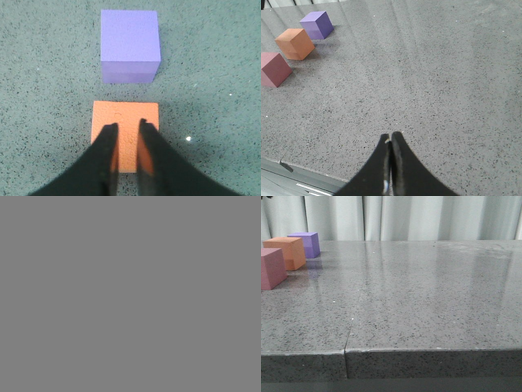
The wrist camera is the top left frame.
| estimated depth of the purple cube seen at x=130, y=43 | 24.9 centimetres |
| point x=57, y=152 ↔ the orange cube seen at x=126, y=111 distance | 9.8 centimetres |
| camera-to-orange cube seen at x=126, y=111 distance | 22.6 centimetres |
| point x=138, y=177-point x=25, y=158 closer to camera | Point x=138, y=177 |
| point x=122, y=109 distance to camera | 22.6 centimetres |
